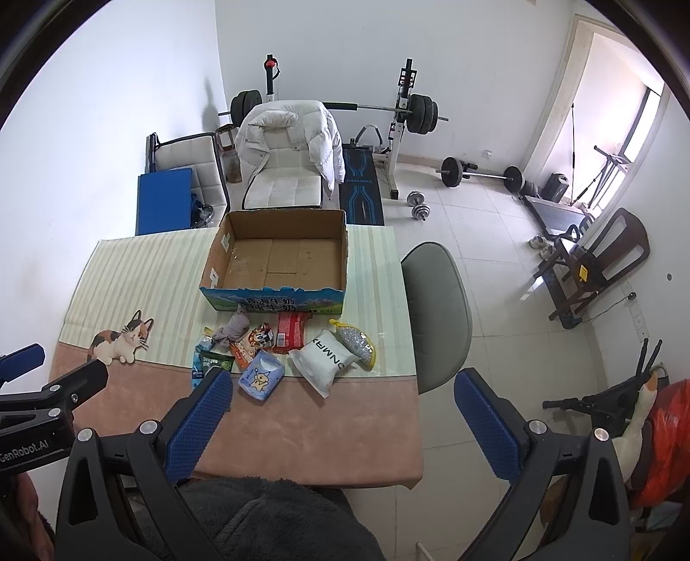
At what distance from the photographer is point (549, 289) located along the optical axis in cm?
160.4

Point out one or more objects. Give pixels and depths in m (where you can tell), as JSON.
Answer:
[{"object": "light-blue tissue pack", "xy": [261, 374], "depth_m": 0.533}, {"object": "open cardboard box", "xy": [276, 298], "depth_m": 0.577}, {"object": "white pouch", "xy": [326, 361], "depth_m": 0.526}, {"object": "silver-yellow bag", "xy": [356, 342], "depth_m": 0.571}, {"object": "green pouch", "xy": [212, 364]}, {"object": "red pack", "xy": [291, 330], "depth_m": 0.589}]

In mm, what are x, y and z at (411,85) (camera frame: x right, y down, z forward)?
(478, -1465, 1448)

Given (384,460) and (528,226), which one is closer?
(384,460)

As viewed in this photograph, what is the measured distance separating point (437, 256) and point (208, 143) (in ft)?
3.82

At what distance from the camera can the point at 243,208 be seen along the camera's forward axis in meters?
1.28

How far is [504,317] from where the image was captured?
1460mm

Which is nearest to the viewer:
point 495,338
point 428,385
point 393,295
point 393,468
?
point 393,468

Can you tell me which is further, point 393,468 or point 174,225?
point 174,225

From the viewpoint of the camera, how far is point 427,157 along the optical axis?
2.23m

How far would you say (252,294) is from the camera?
1.837 feet

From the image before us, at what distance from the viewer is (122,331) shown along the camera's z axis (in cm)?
57.1

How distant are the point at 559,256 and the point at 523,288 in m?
0.39

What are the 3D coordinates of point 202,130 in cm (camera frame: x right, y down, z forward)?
(-104.4, -116.5, 148.7)

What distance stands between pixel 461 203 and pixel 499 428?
232.8 centimetres

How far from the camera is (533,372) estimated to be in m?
1.26

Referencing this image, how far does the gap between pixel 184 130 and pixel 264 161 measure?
636mm

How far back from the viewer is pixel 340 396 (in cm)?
54.5
